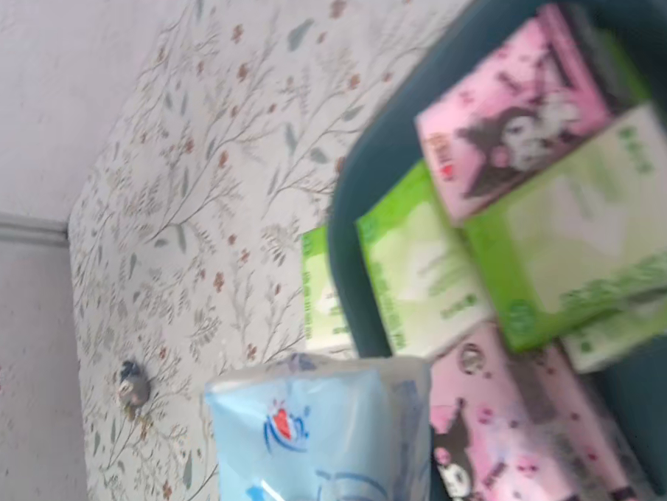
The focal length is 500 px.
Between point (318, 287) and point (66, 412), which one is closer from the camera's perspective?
point (318, 287)

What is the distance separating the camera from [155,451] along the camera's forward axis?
52.0 cm

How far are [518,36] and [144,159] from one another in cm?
51.7

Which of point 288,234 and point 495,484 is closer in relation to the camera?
point 495,484

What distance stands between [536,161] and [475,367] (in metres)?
0.072

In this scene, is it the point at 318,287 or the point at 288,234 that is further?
the point at 288,234

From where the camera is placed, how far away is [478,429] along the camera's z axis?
175 mm

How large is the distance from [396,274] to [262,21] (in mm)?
309

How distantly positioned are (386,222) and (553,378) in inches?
3.67

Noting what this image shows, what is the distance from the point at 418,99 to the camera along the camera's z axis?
0.215 meters

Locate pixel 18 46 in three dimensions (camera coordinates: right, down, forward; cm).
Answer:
(-37.4, -22.5, 62.6)

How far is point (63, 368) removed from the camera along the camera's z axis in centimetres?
81.8

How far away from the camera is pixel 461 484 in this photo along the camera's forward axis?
182 mm

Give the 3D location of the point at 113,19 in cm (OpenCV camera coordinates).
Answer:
(-26.4, -26.0, 63.0)

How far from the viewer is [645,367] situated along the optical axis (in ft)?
0.612

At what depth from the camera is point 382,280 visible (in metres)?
0.223

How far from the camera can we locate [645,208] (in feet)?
0.474
